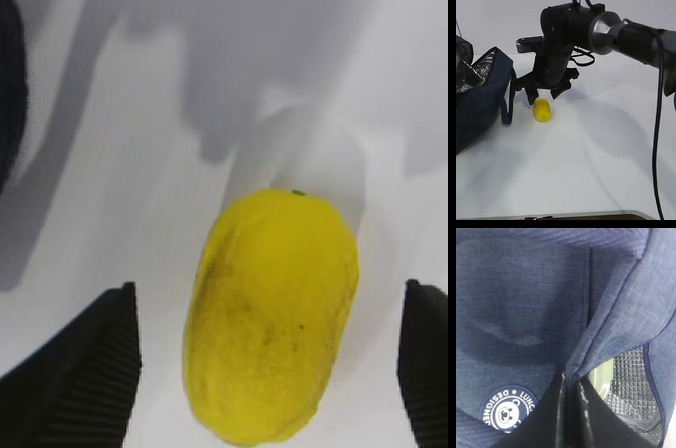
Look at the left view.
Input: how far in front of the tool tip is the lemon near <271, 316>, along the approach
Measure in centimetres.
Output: 1.6 cm
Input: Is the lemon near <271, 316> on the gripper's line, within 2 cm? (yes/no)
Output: yes
